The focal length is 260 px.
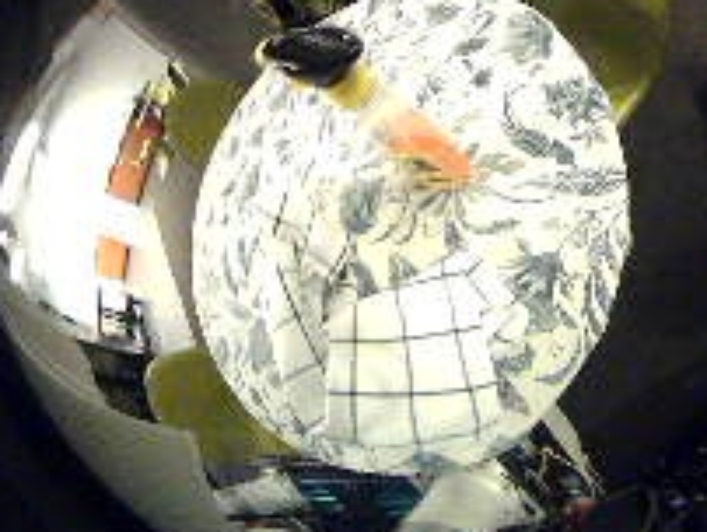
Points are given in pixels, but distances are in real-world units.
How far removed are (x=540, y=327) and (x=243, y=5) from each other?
2039 mm

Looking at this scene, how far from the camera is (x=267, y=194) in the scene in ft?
1.257

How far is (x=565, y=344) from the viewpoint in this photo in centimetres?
21.6

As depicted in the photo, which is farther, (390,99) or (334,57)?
(390,99)

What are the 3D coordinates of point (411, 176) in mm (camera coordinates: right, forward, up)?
(72, 326, 113)

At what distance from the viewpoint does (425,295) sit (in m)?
0.277

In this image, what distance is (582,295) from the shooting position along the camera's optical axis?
0.668ft

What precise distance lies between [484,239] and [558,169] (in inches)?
4.47

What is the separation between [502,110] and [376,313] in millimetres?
287

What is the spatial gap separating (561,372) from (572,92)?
1.049ft

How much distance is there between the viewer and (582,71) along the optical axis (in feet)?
0.562

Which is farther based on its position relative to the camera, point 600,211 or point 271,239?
point 271,239

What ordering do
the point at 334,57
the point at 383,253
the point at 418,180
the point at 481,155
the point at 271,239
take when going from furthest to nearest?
the point at 271,239 → the point at 383,253 → the point at 418,180 → the point at 481,155 → the point at 334,57

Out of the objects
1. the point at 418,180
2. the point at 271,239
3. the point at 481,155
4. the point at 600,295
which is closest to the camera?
the point at 600,295

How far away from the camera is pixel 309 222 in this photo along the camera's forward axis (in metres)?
0.362

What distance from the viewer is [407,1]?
350 mm

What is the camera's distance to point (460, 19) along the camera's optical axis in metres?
0.277

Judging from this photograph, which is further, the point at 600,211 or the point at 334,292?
the point at 334,292

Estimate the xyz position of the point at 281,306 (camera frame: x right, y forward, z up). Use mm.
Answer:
(-86, 343, -51)

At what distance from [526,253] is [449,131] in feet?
0.601

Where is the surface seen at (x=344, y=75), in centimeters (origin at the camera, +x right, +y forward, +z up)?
(-1.3, 13.6, 11.2)

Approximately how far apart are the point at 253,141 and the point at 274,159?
13.2cm

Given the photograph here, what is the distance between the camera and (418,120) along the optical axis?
19.1 cm
